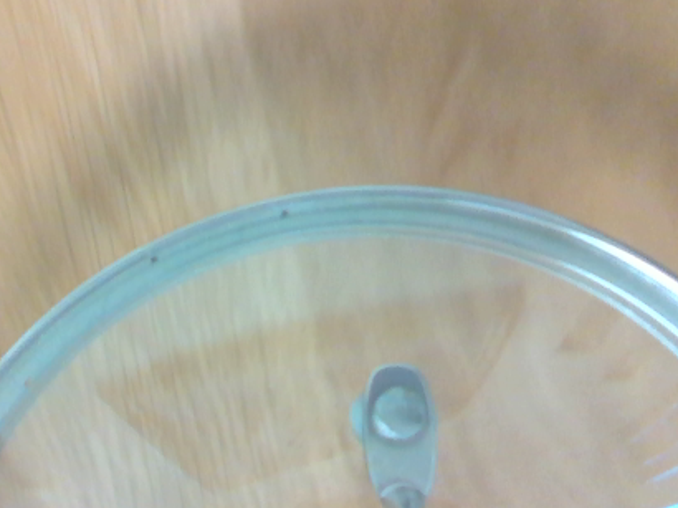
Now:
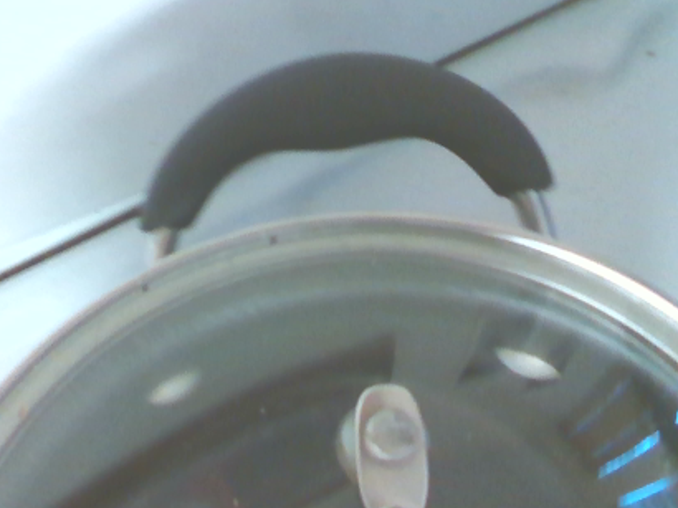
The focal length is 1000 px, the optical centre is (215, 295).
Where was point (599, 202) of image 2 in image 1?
out of view
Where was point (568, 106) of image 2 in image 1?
out of view
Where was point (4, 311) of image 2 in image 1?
out of view
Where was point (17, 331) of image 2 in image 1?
out of view
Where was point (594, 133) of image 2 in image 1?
out of view
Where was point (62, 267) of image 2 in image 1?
out of view
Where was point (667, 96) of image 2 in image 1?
out of view
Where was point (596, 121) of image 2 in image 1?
out of view
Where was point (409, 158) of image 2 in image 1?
out of view
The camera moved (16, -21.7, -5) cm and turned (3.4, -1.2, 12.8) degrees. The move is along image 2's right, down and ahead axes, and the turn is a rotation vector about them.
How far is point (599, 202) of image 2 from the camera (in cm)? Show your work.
Match in image 1: out of view, so can't triangulate
Depth: about 28.4 cm
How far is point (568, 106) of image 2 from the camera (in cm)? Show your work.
Match in image 1: out of view, so can't triangulate
Depth: about 28.7 cm
